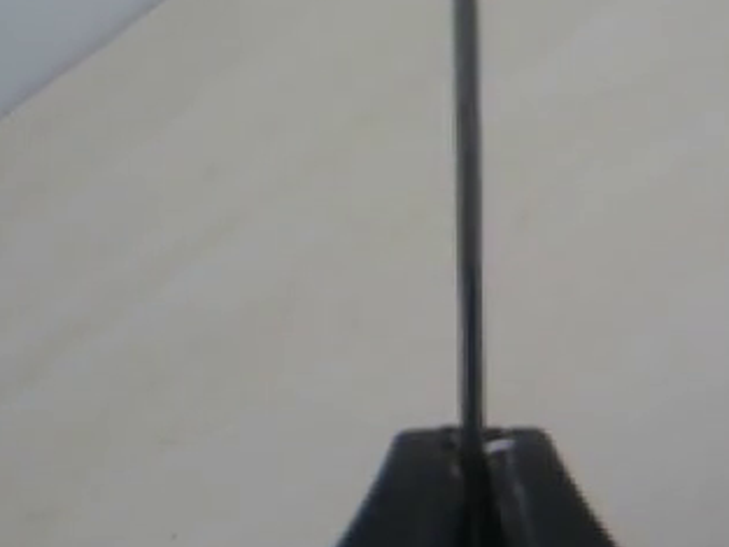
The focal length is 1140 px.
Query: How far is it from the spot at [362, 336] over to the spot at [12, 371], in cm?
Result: 11.7
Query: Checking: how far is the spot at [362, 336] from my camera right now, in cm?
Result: 30.9
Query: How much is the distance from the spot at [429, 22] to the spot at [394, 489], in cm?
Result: 25.9
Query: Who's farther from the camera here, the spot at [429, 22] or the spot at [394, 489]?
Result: spot at [429, 22]
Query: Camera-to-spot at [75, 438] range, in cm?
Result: 33.8
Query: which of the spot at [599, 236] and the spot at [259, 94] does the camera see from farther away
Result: spot at [259, 94]
